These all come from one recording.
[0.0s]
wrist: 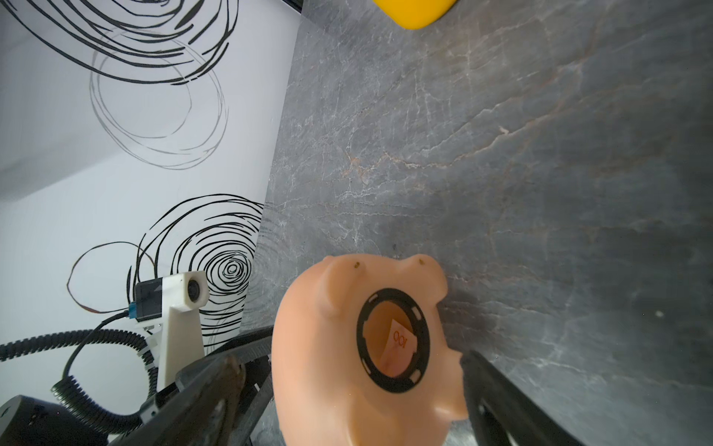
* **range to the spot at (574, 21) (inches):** 5
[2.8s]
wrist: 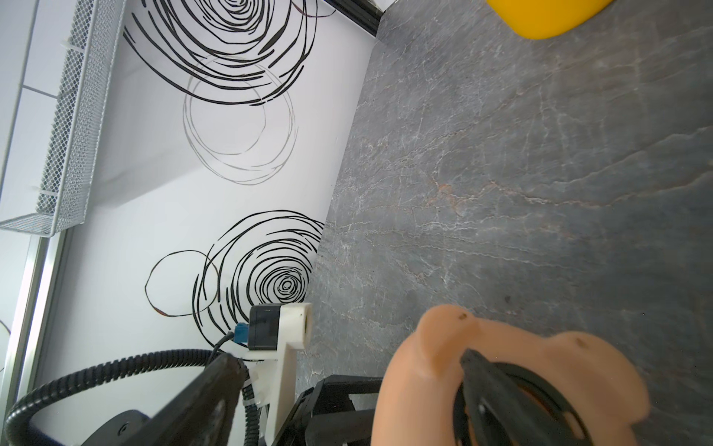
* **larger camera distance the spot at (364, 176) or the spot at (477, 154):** spot at (364, 176)
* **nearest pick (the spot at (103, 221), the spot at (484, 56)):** spot at (484, 56)
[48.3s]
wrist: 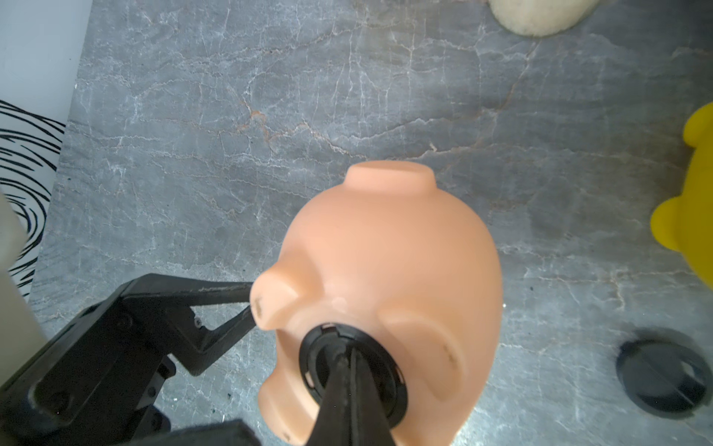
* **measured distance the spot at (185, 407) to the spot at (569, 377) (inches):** 12
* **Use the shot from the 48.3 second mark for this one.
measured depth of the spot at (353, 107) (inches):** 7
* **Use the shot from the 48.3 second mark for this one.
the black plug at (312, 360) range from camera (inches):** 4
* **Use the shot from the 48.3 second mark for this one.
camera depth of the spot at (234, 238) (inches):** 9
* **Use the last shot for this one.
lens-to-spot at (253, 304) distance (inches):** 4
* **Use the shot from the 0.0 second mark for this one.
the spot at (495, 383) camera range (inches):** 3
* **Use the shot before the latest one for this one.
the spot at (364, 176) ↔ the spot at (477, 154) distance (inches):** 7
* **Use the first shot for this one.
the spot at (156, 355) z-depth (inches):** 8
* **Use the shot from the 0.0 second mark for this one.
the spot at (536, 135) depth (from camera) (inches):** 6
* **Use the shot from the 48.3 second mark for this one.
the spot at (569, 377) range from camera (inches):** 6
